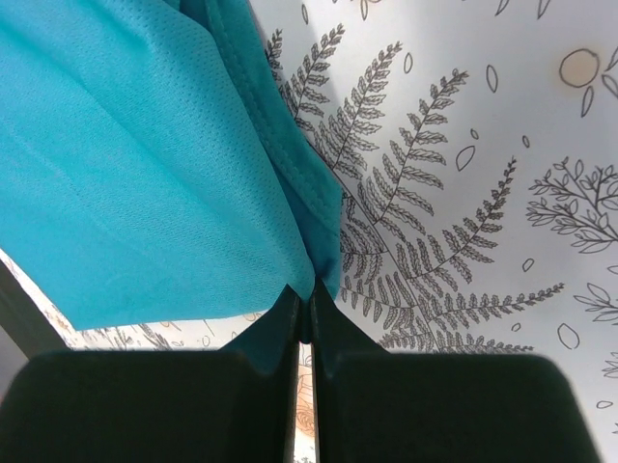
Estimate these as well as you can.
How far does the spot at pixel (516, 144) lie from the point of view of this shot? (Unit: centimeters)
~10 cm
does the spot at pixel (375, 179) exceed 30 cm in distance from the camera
no
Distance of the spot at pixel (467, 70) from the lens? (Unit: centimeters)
~10 cm
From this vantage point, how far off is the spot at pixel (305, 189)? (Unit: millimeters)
~134 mm
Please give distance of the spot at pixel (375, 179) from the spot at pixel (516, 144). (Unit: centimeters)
~4 cm
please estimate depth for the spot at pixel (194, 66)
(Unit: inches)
~4 in
